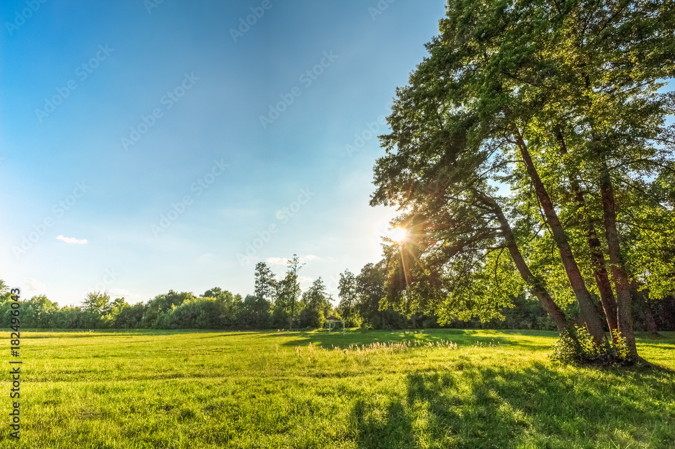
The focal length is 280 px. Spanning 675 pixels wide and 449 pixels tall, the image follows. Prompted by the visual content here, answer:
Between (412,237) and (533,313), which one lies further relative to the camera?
(533,313)

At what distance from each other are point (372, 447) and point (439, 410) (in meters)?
2.36

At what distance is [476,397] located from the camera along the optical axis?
734 centimetres

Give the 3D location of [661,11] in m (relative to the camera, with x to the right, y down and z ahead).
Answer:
(9.67, -6.35, 8.34)

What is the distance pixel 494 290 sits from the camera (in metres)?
15.2

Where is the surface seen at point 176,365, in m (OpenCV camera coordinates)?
(-7.26, 6.35, 12.61)

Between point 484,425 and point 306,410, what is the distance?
152 inches

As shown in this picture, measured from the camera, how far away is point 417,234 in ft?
41.9

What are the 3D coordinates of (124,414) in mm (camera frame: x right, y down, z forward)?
(-4777, 4277, 6270)

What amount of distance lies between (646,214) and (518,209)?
4.38 meters

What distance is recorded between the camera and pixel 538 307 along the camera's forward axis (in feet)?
171

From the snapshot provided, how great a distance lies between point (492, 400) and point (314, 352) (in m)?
10.5

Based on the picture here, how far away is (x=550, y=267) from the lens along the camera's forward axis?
14.2 metres

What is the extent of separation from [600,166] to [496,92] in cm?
384

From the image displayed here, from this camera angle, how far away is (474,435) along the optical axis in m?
5.39

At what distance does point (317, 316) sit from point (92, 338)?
43488 millimetres

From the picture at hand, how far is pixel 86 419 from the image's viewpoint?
5.93m

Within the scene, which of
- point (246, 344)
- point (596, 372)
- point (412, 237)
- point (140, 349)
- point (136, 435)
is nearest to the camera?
point (136, 435)

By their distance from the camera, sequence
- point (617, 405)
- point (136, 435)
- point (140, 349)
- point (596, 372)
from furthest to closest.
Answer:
point (140, 349) → point (596, 372) → point (617, 405) → point (136, 435)

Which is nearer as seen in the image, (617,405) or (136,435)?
(136,435)

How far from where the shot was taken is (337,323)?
65500mm

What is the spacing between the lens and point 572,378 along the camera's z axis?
875 centimetres
